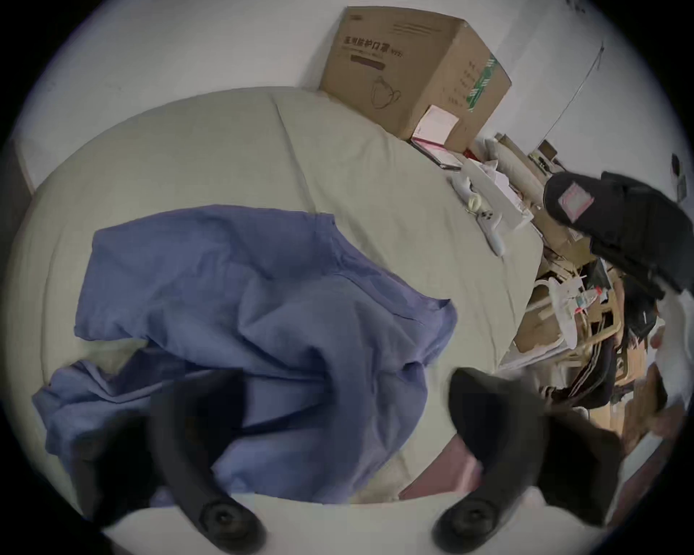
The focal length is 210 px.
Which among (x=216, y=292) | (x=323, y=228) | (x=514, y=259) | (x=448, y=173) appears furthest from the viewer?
(x=448, y=173)

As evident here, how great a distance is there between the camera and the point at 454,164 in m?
0.58

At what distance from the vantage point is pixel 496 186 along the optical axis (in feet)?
1.65

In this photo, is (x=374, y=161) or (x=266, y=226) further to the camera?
(x=374, y=161)

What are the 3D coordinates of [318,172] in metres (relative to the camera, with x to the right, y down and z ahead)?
(-0.048, -0.181, 0.318)

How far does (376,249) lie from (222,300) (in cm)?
19.3

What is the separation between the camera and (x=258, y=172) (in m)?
0.28

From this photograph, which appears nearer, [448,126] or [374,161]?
[374,161]

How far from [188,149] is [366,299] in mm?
431

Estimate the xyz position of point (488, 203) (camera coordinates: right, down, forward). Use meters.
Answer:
(0.461, -0.246, 0.541)

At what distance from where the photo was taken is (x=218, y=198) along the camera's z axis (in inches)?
9.15

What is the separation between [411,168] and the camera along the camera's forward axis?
1.470 feet

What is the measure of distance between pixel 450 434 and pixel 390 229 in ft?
0.95

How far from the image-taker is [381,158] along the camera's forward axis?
0.42 metres

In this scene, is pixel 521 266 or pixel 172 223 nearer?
pixel 172 223

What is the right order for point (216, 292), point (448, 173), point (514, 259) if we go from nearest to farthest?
point (216, 292)
point (514, 259)
point (448, 173)

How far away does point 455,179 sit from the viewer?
0.48m

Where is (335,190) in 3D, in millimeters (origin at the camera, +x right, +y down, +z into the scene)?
(-19, -139, 305)

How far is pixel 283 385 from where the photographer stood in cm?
13.4

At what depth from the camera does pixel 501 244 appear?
388 mm

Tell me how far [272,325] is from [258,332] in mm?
12

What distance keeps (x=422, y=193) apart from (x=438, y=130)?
0.45 m

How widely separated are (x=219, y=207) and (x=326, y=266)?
0.15 meters
